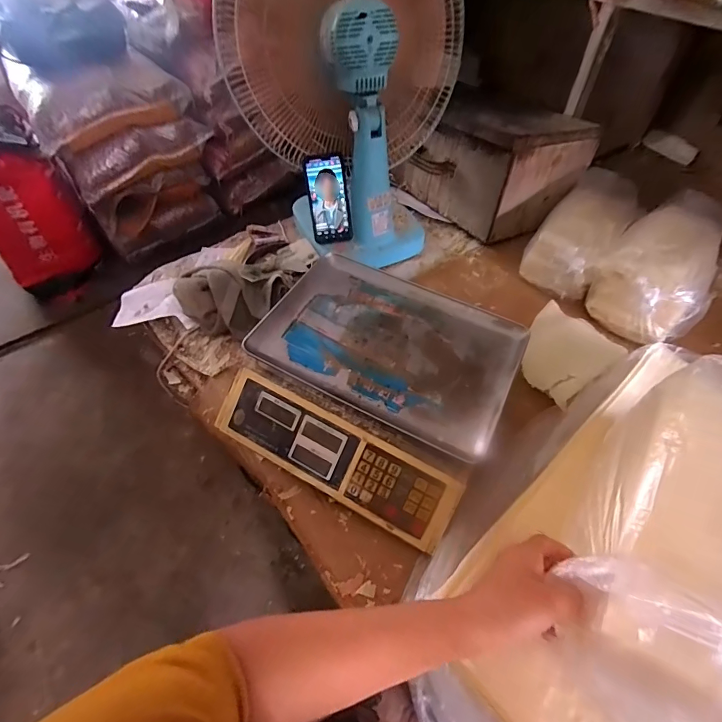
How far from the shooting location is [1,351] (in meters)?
1.32

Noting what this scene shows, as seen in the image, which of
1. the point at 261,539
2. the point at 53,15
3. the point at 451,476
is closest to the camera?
the point at 451,476

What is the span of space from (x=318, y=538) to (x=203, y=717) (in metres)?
0.28

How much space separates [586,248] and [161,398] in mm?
1063

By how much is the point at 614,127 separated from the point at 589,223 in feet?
2.05

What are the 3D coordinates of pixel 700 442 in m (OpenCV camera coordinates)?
(0.284, 0.068, 0.341)

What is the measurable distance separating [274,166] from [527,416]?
1.56 m

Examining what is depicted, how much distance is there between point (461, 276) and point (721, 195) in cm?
77.5

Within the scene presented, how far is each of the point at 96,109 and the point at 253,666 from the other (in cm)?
143.4

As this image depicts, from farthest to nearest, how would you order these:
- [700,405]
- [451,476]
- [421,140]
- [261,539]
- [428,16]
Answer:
[261,539], [421,140], [428,16], [451,476], [700,405]

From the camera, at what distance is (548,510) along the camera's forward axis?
43.4 cm

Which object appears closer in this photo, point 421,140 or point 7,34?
point 421,140

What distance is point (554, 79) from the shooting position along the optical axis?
1.17 meters

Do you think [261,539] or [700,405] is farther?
[261,539]

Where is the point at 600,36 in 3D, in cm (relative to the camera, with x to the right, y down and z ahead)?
(45.0, -60.9, 76.6)

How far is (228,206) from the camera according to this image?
1671mm

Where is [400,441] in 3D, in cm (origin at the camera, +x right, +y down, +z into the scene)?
(4.9, 9.9, 50.0)

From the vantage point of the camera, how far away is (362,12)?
21.33 inches

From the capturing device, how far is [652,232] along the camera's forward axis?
68.9 centimetres

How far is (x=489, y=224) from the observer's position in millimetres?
833

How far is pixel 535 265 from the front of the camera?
0.76 metres

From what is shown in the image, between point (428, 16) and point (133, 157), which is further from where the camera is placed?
point (133, 157)

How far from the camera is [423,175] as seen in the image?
949mm
